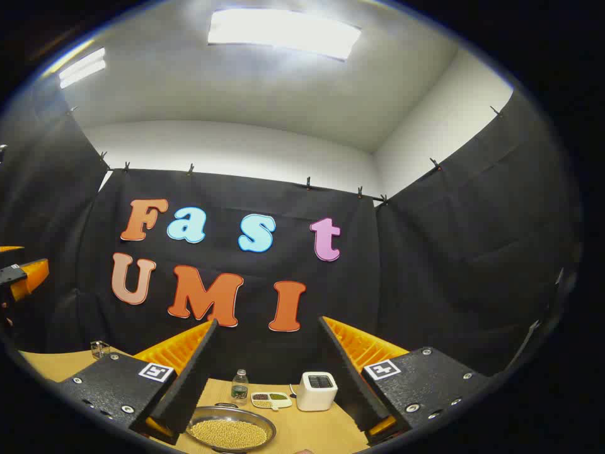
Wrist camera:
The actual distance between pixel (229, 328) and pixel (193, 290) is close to 26.4 centimeters.
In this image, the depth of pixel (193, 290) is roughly 82.0 centimeters.
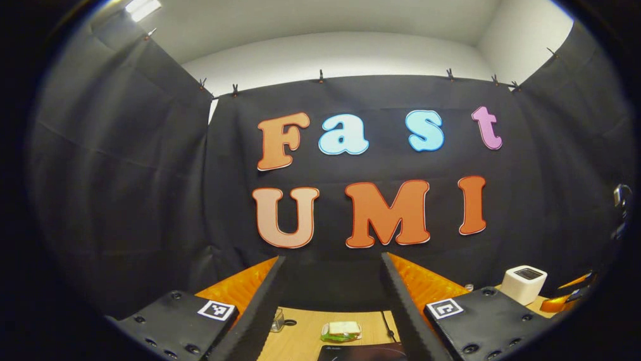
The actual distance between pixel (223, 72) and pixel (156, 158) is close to 222.2 centimeters.
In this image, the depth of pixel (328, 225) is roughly 79.7 centimeters.
